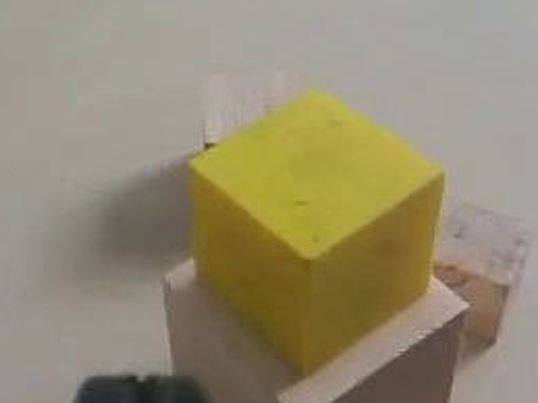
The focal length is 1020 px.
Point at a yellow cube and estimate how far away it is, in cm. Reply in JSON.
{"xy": [316, 204], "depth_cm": 32.0}
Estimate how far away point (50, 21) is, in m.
0.641
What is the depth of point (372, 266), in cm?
33.1
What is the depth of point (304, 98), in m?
0.357
